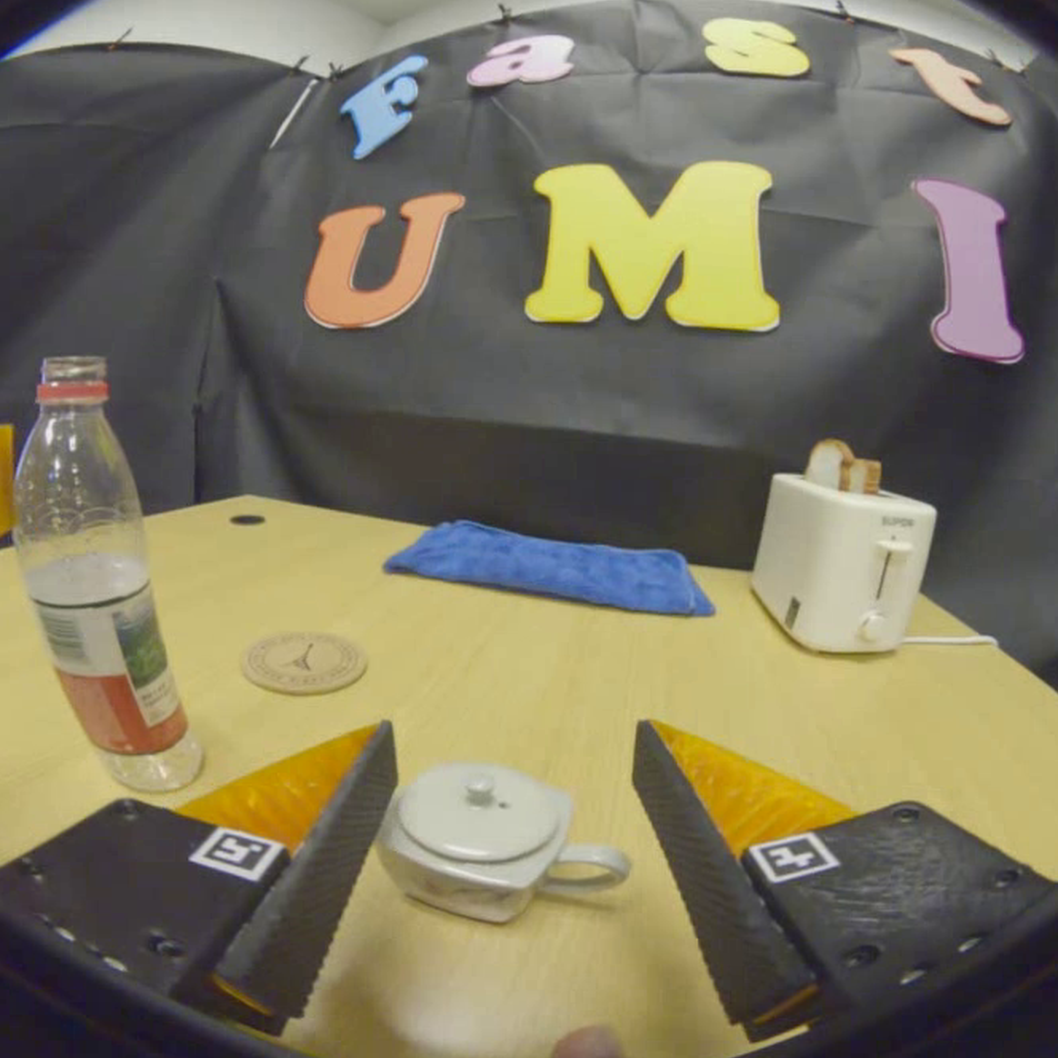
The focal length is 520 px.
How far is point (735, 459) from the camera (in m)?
0.643
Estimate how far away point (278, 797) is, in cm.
9.9
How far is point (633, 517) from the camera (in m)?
0.733
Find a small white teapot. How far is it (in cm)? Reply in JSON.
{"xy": [480, 837], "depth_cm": 13.0}
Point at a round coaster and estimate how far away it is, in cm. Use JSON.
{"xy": [306, 663], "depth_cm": 34.2}
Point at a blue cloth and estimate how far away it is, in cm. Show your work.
Pixel: (552, 566)
Edges: (411, 545), (700, 588)
Size in the image = √((700 − 411)² + (588 − 545)²) = 292 px
Actual size ≈ 33.8 cm
Depth = focal length × actual size ÷ size in the image = 520 × 33.8 ÷ 292 = 60.2 cm
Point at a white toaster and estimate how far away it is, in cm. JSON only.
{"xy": [840, 561], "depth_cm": 39.5}
